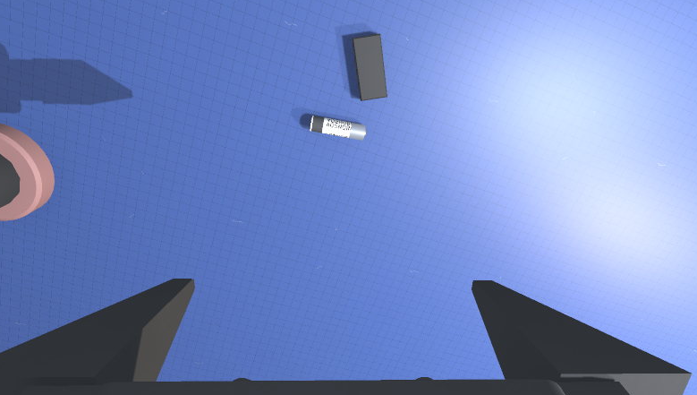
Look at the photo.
The battery @ x=337, y=127 sits 35.4 centimeters from the camera.
Looking through the camera, the surface at x=286, y=28 is about 33.5 centimeters away.
Depth-wise, of the block @ x=369, y=66 and the surface at x=145, y=196, the nearer is the block @ x=369, y=66.
The Euclidean distance from the battery @ x=337, y=127 to the surface at x=240, y=216 measures 13.7 centimeters.
The surface at x=613, y=252 lies at roughly 43.0 centimeters from the camera.
The surface at x=472, y=181 lies at roughly 39.3 centimeters from the camera.
The surface at x=522, y=127 has a depth from the camera of 37.4 centimeters.
